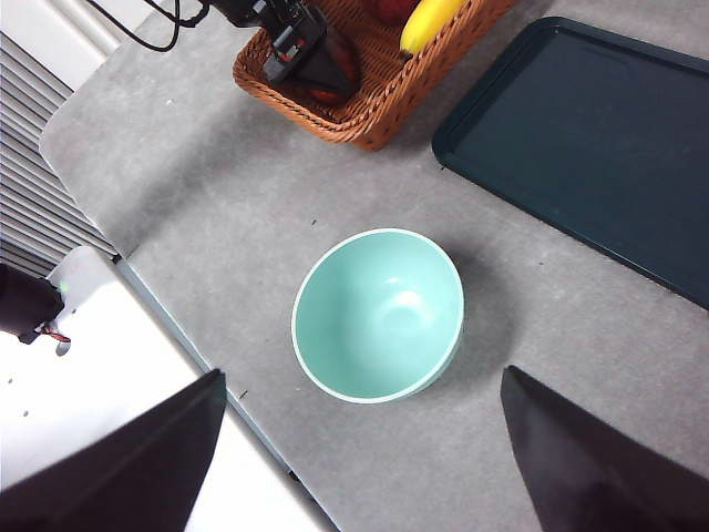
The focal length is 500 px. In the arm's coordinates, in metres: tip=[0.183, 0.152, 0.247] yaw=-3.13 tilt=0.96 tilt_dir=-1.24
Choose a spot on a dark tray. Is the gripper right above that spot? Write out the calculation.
Dark tray: pixel (597, 145)
Going straight down, the gripper lands at: (511, 486)
Gap right in the image: about 0.095 m
Gap up in the image: about 0.225 m
Image right, in the arm's axes = (cos(yaw), sin(yaw)) = (cos(-3.13), sin(-3.13)) = (-1.000, -0.012)
Image up, in the arm's axes = (-sin(yaw), cos(yaw)) = (0.012, -1.000)
Move = gap right * image right + gap up * image up = 0.095 * (-1.000, -0.012) + 0.225 * (0.012, -1.000) = (-0.092, -0.226) m
New position = tip + move = (0.183, 0.152) + (-0.092, -0.226) = (0.091, -0.074) m
Distance to move = sqrt((-0.092)^2 + (-0.226)^2) = 0.244 m
Lined up (within 0.02 m)? 0.244 >= 0.02, so no
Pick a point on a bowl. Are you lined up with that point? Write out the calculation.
Bowl: pixel (378, 316)
Going straight down, the gripper lands at: (511, 486)
Gap right in the image: about -0.077 m
Gap up in the image: about 0.115 m
Image right, in the arm's axes = (cos(yaw), sin(yaw)) = (cos(-3.13), sin(-3.13)) = (-1.000, -0.012)
Image up, in the arm's axes = (-sin(yaw), cos(yaw)) = (0.012, -1.000)
Move = gap right * image right + gap up * image up = -0.077 * (-1.000, -0.012) + 0.115 * (0.012, -1.000) = (0.078, -0.114) m
New position = tip + move = (0.183, 0.152) + (0.078, -0.114) = (0.261, 0.038) m
Distance to move = sqrt(0.078^2 + (-0.114)^2) = 0.138 m
Lined up (within 0.02 m)? 0.138 >= 0.02, so no
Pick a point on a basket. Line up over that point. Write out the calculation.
Basket: pixel (365, 78)
Going straight down, the gripper lands at: (511, 486)
Gap right in the image: about -0.084 m
Gap up in the image: about 0.362 m
Image right, in the arm's axes = (cos(yaw), sin(yaw)) = (cos(-3.13), sin(-3.13)) = (-1.000, -0.012)
Image up, in the arm's axes = (-sin(yaw), cos(yaw)) = (0.012, -1.000)
Move = gap right * image right + gap up * image up = -0.084 * (-1.000, -0.012) + 0.362 * (0.012, -1.000) = (0.088, -0.361) m
New position = tip + move = (0.183, 0.152) + (0.088, -0.361) = (0.271, -0.209) m
Distance to move = sqrt(0.088^2 + (-0.361)^2) = 0.372 m
Lined up already (within 0.02 m)? 0.372 >= 0.02, so no
